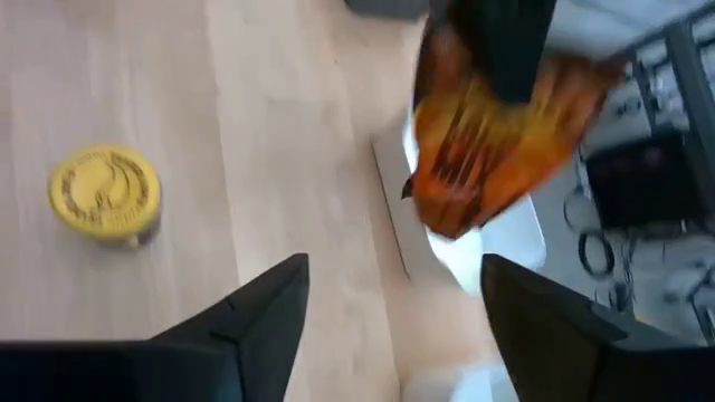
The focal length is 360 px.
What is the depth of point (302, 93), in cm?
37.2
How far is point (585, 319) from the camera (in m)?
0.064
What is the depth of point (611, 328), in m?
0.061
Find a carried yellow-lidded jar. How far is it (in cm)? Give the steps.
Location: (105, 185)
Edge pixels: (99, 239), (112, 147)
Span in the image = √((112 - 99)² + (239 - 147)²) = 93 px
Physical span ≈ 4.8 cm
Distance = focal length × physical span / span in the image = 360 × 4.8 / 93 = 18.6 cm
